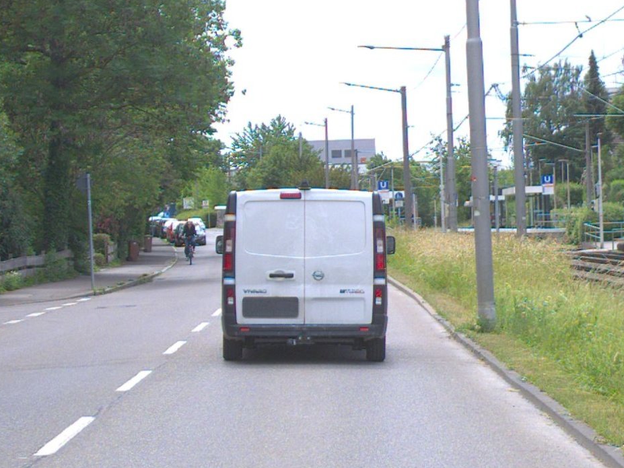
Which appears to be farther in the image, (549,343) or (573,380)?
(549,343)

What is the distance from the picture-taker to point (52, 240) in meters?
65.8

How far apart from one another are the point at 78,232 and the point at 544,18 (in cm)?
1695

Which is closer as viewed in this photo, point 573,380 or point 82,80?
point 573,380

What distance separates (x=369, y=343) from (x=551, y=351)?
204cm

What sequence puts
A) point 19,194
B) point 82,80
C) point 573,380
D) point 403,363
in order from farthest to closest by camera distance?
point 82,80
point 19,194
point 403,363
point 573,380

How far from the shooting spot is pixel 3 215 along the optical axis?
55.7 m

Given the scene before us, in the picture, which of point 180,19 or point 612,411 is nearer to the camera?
point 612,411

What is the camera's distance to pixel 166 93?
235 feet

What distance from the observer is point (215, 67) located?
7078 centimetres

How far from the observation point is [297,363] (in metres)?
25.6

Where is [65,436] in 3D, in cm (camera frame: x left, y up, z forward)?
(179, -146, 1678)

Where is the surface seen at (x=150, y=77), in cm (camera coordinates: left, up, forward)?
(478, 461, 6858)

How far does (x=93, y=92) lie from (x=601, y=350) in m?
49.2

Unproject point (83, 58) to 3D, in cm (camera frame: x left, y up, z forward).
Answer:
(699, 535, 7089)

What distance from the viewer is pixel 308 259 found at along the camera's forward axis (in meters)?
24.7

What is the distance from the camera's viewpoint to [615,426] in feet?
54.2

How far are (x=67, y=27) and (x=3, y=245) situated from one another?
12715 millimetres

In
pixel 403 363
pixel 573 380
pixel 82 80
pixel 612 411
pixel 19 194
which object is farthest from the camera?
pixel 82 80

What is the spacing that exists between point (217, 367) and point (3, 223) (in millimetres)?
32116

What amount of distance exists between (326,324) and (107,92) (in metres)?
47.1

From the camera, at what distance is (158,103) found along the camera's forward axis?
2857 inches

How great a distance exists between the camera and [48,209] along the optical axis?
218ft
